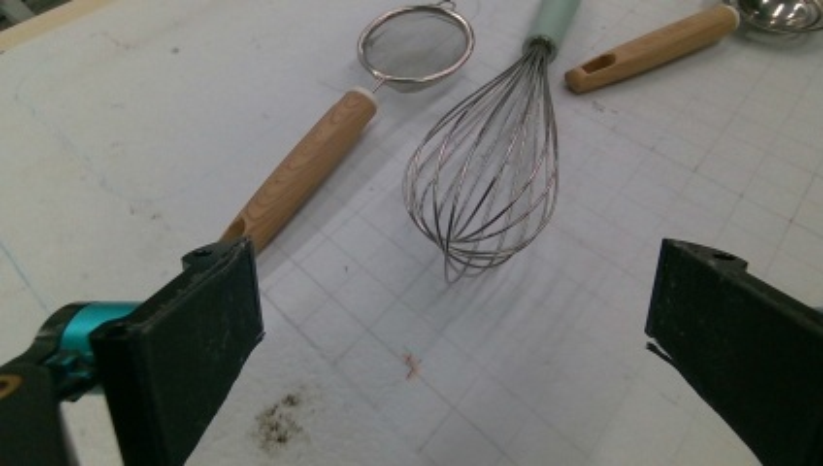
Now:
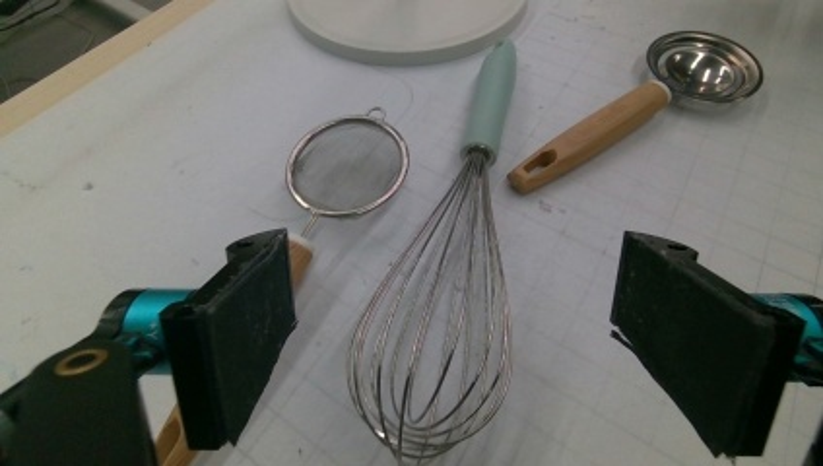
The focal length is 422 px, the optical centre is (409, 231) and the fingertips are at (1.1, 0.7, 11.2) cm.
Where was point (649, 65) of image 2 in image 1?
out of view
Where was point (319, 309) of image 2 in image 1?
[374, 163]
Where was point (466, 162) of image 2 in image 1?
[527, 55]
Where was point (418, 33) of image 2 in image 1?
out of view
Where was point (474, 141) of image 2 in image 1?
[538, 33]
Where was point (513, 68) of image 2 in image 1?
out of view
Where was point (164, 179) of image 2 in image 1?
[242, 51]
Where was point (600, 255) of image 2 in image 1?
[648, 151]
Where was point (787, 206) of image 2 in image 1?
out of view
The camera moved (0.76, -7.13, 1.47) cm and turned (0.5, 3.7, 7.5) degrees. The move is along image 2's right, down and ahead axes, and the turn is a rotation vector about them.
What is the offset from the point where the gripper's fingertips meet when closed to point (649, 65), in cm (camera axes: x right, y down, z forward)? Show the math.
Match in image 1: out of view, so can't triangulate
Depth ≈ 28.5 cm
Right of the camera ≈ 16.4 cm
Down from the camera ≈ -11.3 cm
Offset = (right, down, depth) − fingertips = (16.4, -11.3, 28.5) − (1.1, 0.7, 11.2) = (15.3, -12.0, 17.3) cm
Between the fingers? no
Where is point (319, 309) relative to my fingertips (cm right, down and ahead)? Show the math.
Match in image 1: (374, 163)
Lens distortion: small
Without the rotation = (374, 163) rotated by (-0.5, -3.7, -7.5) degrees = (338, 173)
Shift in y = 173 − 309 = -136 px
Pixels from centre = 173 − 231 = -58 px
Depth = (focal length × move down − pixels from centre × move ahead) ÷ shift = (422 × (-7.13) − (-58) × 1.47) ÷ (-136) = (-3008.86 − (-85.26)) ÷ (-136) = -2923.6 ÷ (-136) = 21.5 cm
Right of the camera = (x − centre x) × depth ÷ focal length = (319 − 409) × 21.5 ÷ 422 = -4.6 cm
Down from the camera = (y − centre y) × depth ÷ focal length = (309 − 231) × 21.5 ÷ 422 = 4.0 cm
Offset = (right, down, depth) − fingertips = (-4.6, 4.0, 21.5) − (1.1, 0.7, 11.2) = (-5.7, 3.3, 10.3) cm
Between the fingers? no
